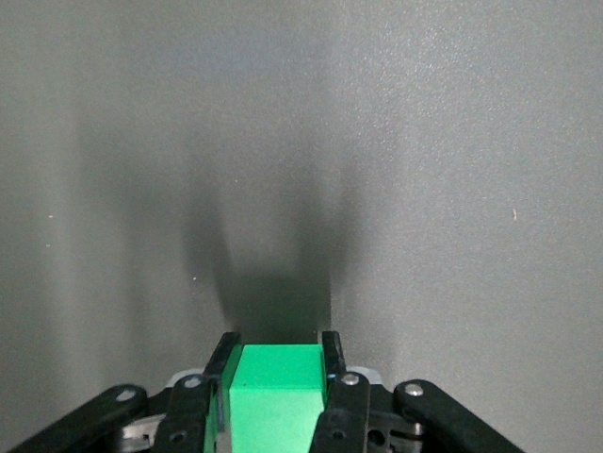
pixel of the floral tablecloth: Not visible
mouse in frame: False
green cube position in the image: column 275, row 396
